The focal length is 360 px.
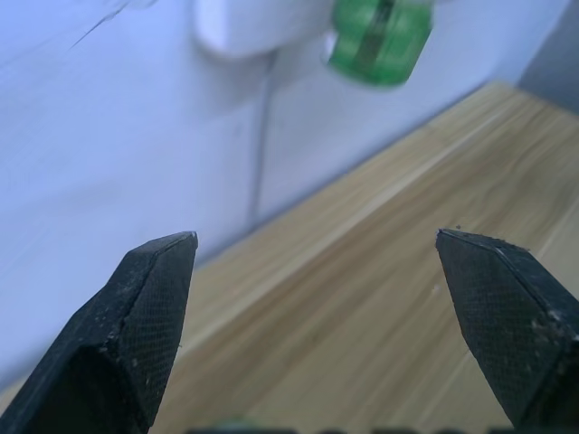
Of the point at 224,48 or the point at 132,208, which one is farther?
the point at 132,208

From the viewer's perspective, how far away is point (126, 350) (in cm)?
6.1

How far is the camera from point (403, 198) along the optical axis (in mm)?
378

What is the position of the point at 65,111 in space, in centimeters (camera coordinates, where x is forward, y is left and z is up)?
(15.0, 9.7, 4.5)

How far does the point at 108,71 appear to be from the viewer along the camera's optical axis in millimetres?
152

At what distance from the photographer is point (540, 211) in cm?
37.9

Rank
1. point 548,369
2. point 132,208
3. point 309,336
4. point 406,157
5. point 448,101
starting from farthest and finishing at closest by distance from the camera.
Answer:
point 448,101, point 406,157, point 309,336, point 132,208, point 548,369

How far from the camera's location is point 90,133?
0.540ft

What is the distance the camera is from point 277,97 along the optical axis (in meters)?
0.242

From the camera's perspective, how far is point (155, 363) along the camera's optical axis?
7.1 cm

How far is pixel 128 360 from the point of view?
0.202 feet

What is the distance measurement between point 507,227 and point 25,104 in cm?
39.9

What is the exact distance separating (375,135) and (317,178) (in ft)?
0.317

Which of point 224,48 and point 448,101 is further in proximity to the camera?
point 448,101

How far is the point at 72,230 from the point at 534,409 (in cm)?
21.0

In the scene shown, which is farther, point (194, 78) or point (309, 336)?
point (309, 336)

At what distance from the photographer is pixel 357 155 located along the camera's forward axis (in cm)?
41.3

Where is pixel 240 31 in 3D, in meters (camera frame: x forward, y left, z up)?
(0.160, 0.023, 0.084)

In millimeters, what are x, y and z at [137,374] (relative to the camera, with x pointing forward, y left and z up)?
(64, 28, -29)

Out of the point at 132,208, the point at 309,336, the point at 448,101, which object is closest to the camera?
the point at 132,208

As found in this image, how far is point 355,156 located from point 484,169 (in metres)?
0.157

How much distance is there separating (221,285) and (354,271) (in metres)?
0.115

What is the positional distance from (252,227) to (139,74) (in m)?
0.195
